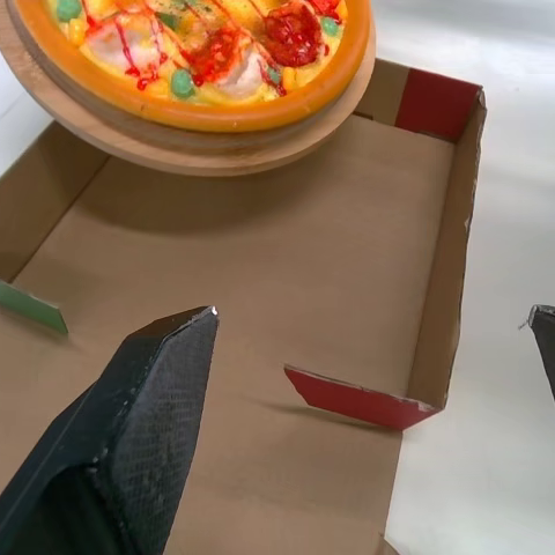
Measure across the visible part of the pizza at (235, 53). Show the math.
Real span ≈ 12.0 cm
Edges: (80, 53), (335, 53)
Span in pixels = 335 - 80 = 255 px
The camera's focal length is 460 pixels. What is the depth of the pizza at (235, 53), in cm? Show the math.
Distance = focal length * real span / span in pixels = 460 * 12.0 / 255 = 21.6 cm
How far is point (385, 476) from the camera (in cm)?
20.0
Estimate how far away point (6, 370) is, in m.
0.206
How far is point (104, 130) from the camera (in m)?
0.201
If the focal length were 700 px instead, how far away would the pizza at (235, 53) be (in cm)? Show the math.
Distance = focal length * real span / span in pixels = 700 * 12.0 / 255 = 32.9 cm
